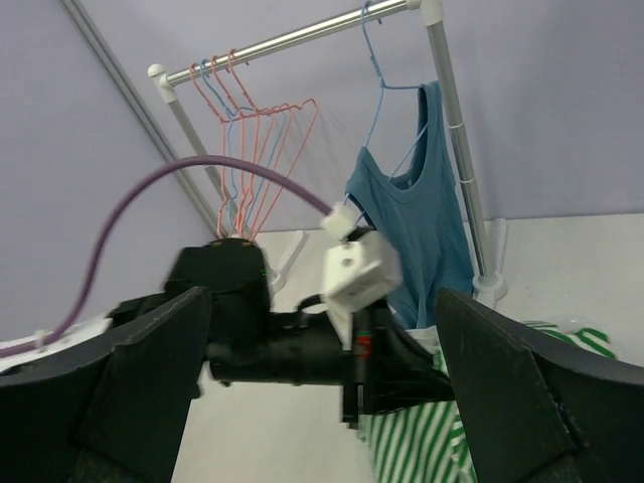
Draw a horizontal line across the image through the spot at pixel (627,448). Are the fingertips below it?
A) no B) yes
A
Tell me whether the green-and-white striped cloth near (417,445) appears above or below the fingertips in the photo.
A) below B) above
A
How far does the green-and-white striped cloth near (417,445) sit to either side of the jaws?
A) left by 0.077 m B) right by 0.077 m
B
